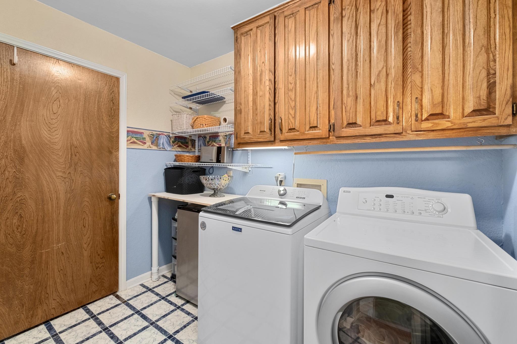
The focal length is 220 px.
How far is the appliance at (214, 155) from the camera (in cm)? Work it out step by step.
Opposite edges: (200, 154), (232, 154)
Real span ≈ 32.0 cm
Span in the image = 232 − 200 = 32 px
Distance = focal length × real span / span in the image = 220 × 32.0 / 32 = 220.0 cm
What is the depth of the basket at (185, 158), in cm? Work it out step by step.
Opposite edges: (175, 158), (199, 158)
Real span ≈ 28.2 cm
Span in the image = 199 − 175 = 24 px
Distance = focal length × real span / span in the image = 220 × 28.2 / 24 = 258.5 cm
